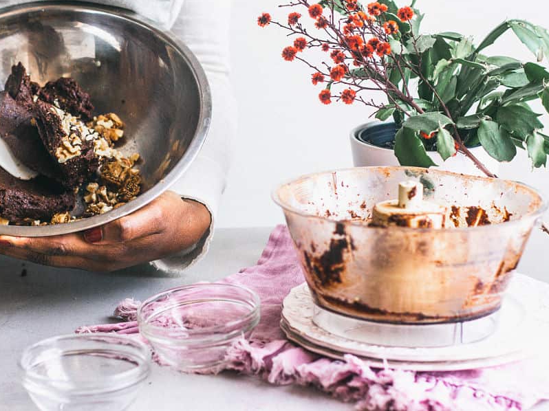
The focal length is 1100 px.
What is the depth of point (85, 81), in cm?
105.5
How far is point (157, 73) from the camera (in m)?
1.017
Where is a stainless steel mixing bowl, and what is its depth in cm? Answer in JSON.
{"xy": [52, 53], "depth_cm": 104.8}
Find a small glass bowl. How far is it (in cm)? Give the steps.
Position in the image: (198, 323)
Opposite edges: (143, 335), (259, 308)
Span in the image = √((259 - 143)² + (335 - 308)²) = 119 px
Physical span ≈ 8.8 cm
Depth = focal length · physical span / span in the image = 1100 · 8.8 / 119 = 81.3 cm
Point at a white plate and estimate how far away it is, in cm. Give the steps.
Position in the image: (396, 363)
Opposite edges: (287, 336), (520, 359)
Span in the image = √((520 - 287)² + (359 - 336)²) = 234 px
Physical span ≈ 15.5 cm
Depth = focal length · physical span / span in the image = 1100 · 15.5 / 234 = 72.9 cm
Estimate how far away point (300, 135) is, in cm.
134.2
